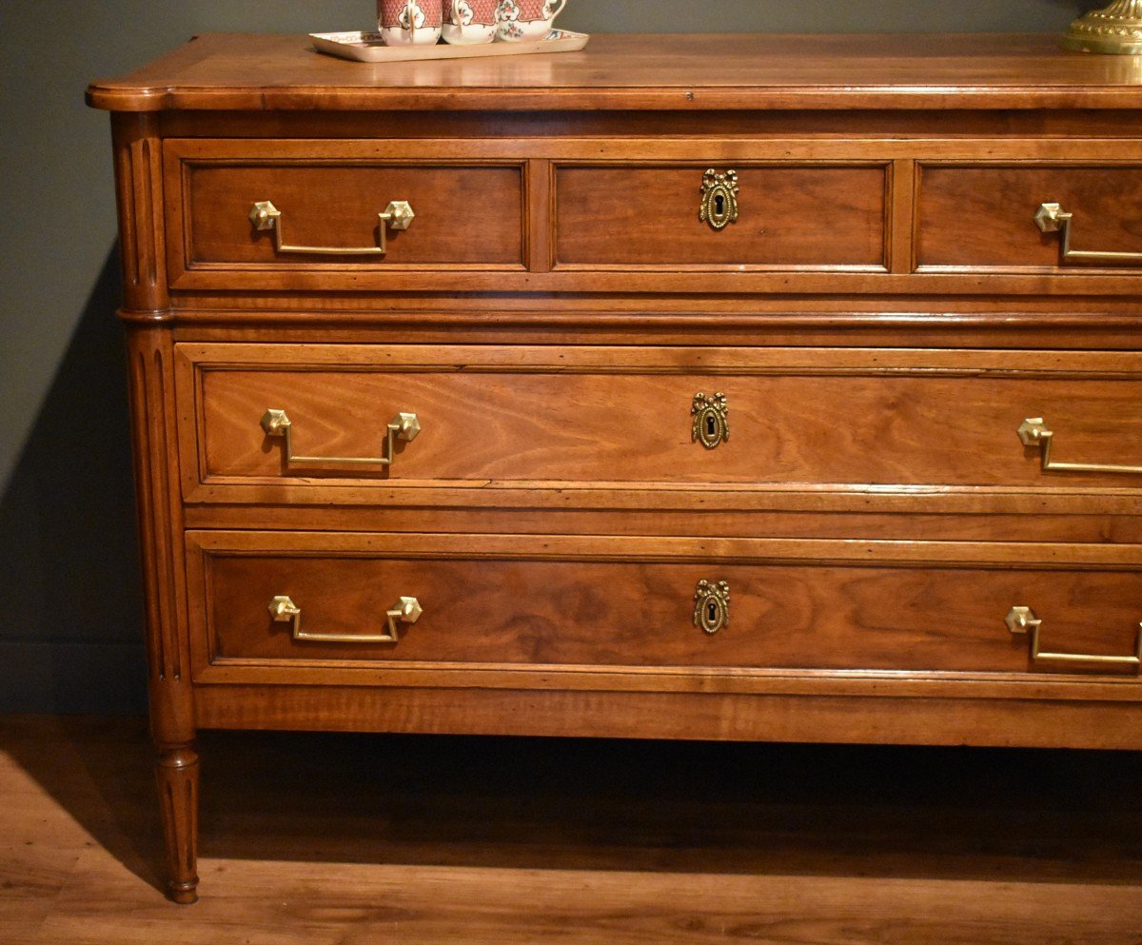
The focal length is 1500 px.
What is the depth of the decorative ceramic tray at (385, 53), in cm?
206.6
